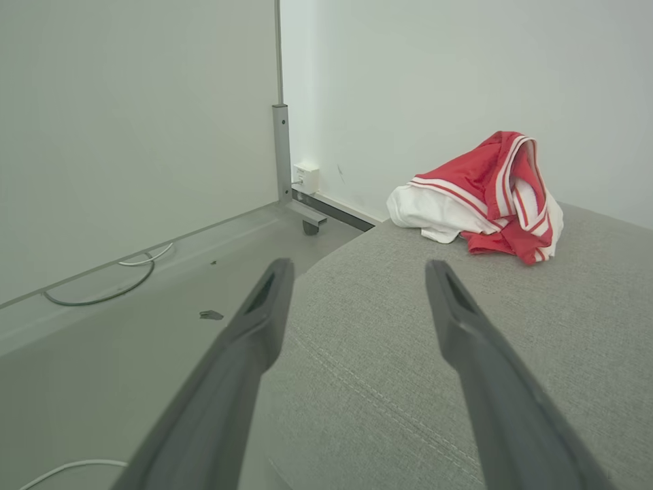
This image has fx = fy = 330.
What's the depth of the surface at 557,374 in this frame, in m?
~0.232 m

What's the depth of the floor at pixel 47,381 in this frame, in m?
~0.593 m

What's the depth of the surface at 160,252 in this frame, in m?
~0.924 m

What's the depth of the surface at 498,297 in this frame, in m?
~0.300 m

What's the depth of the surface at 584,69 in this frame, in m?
~0.572 m

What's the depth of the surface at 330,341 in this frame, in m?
~0.283 m

